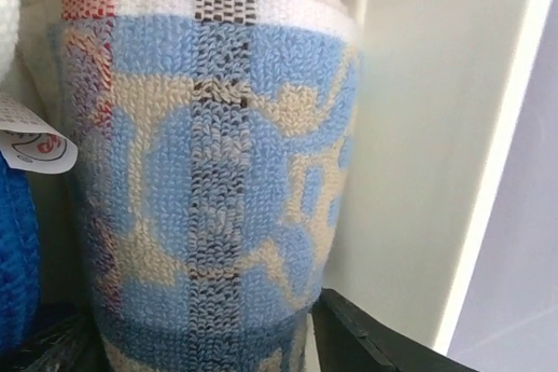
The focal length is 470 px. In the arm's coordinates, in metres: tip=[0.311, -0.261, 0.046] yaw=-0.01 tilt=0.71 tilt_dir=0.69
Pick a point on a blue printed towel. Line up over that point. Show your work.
Blue printed towel: at (195, 65)
Where the gripper would land: (222, 296)
Error right in the image: about -0.028 m
Error up in the image: about 0.074 m
Image right, in the arm's axes = (cos(yaw), sin(yaw)) = (cos(-0.01), sin(-0.01)) = (1.000, -0.010)
Image up, in the arm's axes = (-sin(yaw), cos(yaw)) = (0.010, 1.000)
Move = error right * image right + error up * image up = -0.028 * (1.000, -0.010) + 0.074 * (0.010, 1.000) = (-0.027, 0.074) m
New position = tip + move = (0.311, -0.261) + (-0.027, 0.074) = (0.284, -0.187) m
Length of the move = sqrt((-0.027)^2 + 0.074^2) = 0.079 m
Lined up already (within 0.02 m)? 0.079 >= 0.02, so no
